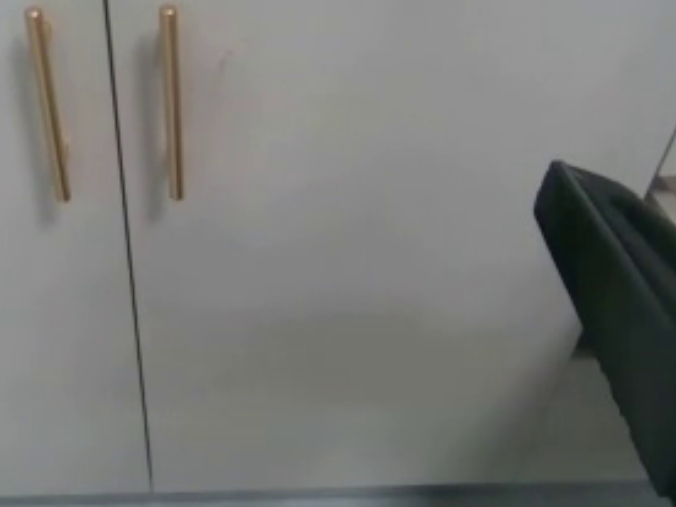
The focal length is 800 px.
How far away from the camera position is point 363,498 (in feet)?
3.536

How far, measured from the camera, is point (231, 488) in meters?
0.934

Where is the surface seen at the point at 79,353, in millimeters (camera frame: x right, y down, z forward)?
(-241, 94, 714)

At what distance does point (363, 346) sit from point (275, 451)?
199mm

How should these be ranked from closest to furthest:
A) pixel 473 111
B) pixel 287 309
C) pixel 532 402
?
pixel 473 111, pixel 287 309, pixel 532 402

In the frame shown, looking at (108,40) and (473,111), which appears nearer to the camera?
(108,40)

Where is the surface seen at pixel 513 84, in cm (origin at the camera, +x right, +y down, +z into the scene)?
(12.1, -12.0, 58.5)

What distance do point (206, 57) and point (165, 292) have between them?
9.30 inches

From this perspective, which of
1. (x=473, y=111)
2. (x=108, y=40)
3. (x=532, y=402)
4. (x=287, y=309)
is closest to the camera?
(x=108, y=40)

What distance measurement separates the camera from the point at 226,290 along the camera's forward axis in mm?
687

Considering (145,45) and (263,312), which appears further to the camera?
(263,312)

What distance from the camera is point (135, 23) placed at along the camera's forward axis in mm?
491

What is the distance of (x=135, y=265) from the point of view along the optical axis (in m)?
0.645

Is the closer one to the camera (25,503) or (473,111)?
(473,111)

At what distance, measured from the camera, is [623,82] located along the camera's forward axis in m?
0.604

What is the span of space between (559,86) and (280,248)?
9.56 inches

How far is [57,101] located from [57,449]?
1.527 ft

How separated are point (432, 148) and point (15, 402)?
470 millimetres

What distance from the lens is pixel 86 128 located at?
0.540 m

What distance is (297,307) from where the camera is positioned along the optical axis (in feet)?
2.357

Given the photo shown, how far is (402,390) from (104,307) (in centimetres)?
32.8

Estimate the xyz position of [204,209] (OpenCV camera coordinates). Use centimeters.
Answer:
(-10.5, -3.5, 61.5)

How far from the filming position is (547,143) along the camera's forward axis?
2.068 ft
